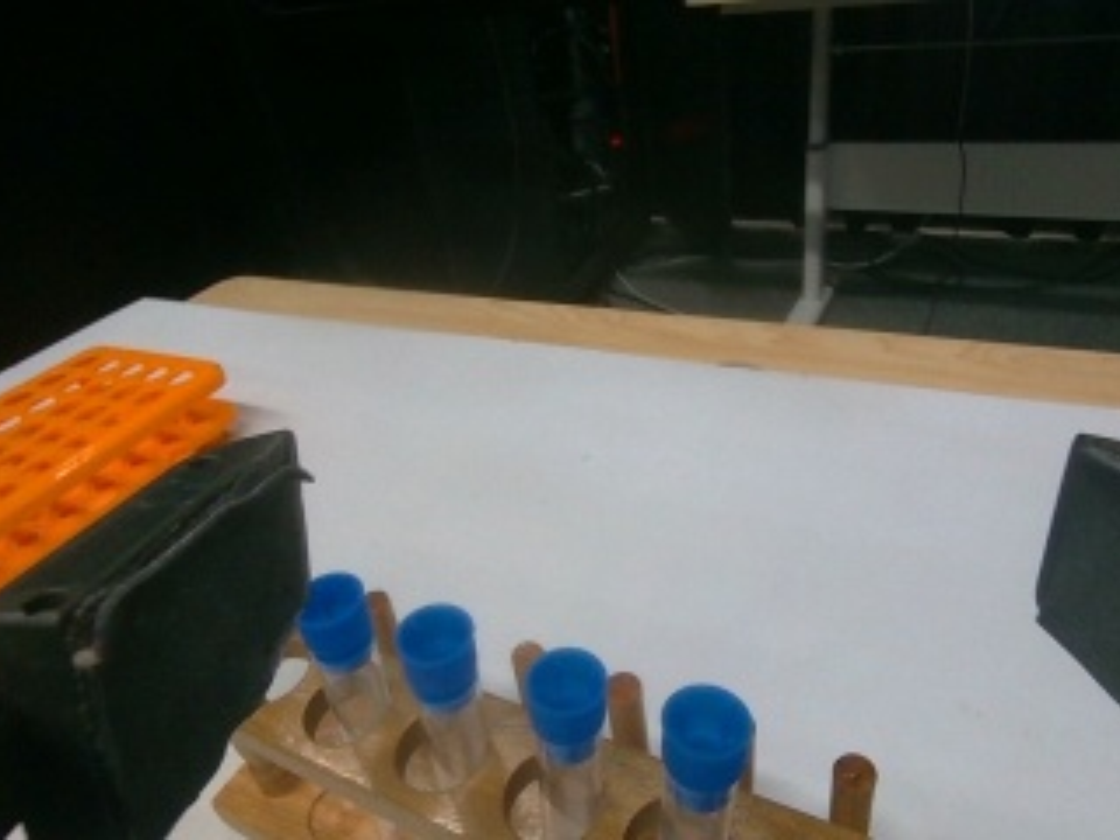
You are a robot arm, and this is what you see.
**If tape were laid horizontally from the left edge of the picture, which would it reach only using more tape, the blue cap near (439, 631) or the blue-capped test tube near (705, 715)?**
the blue-capped test tube

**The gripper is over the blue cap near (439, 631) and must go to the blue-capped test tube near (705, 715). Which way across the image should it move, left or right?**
right

